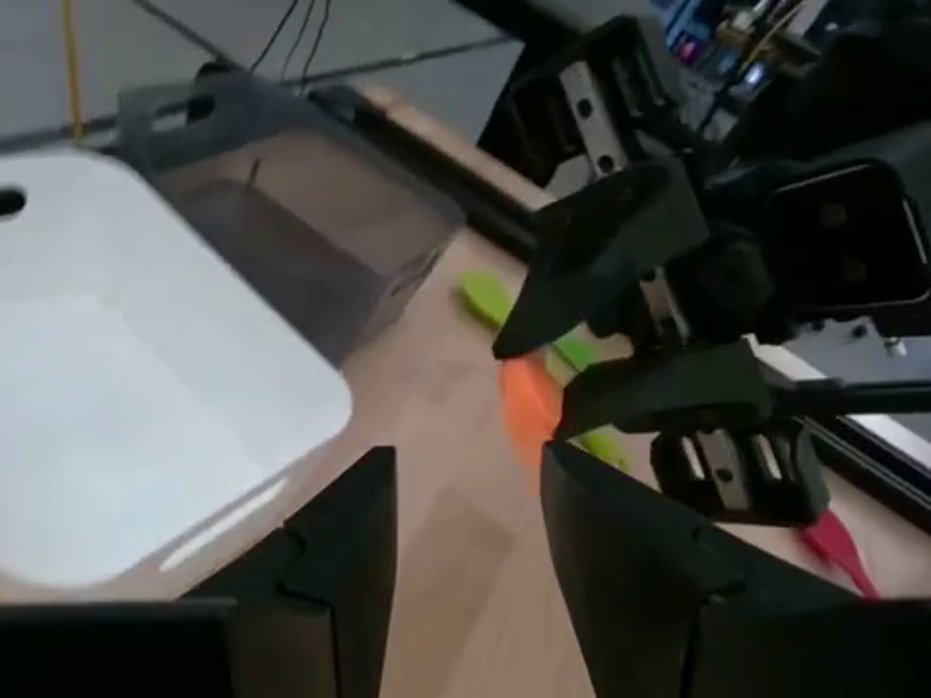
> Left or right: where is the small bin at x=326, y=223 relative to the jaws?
Left.
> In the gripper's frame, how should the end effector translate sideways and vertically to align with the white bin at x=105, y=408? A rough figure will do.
Left 155 millimetres; down 71 millimetres.
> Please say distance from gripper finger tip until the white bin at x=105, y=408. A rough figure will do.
246 millimetres.
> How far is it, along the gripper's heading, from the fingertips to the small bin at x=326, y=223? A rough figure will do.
387 millimetres.
